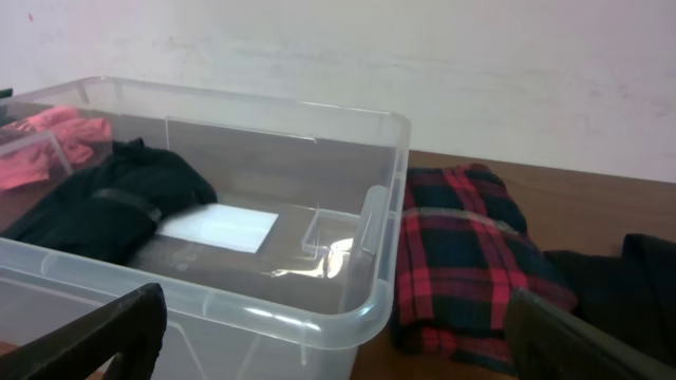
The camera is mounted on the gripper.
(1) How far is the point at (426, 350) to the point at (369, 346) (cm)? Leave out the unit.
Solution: 4.4
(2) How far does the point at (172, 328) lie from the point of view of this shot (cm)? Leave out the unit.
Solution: 18.6
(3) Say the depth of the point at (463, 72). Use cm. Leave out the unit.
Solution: 53.6
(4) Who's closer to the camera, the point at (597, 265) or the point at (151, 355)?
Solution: point at (151, 355)
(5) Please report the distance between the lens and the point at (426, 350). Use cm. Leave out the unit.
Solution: 26.4
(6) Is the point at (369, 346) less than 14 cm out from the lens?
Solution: no
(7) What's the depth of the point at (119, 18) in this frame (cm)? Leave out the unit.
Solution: 59.0
